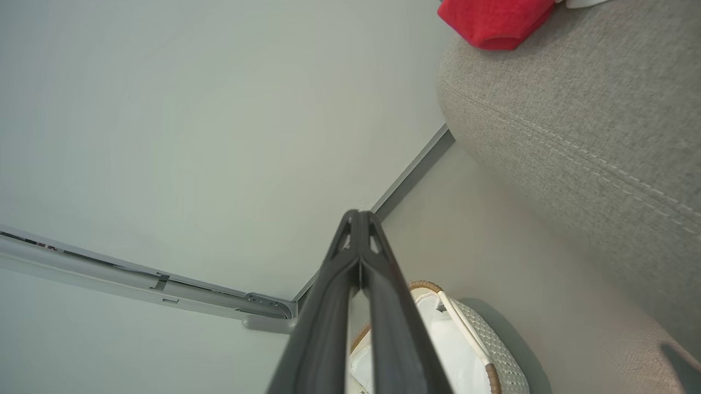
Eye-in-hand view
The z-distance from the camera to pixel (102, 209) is 0.614 m.
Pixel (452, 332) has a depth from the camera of 0.457 m.
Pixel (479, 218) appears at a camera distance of 0.576 m.
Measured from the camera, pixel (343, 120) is 0.627 m away.
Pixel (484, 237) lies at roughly 0.546 m from the camera.
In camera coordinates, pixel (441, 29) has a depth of 0.559 m.
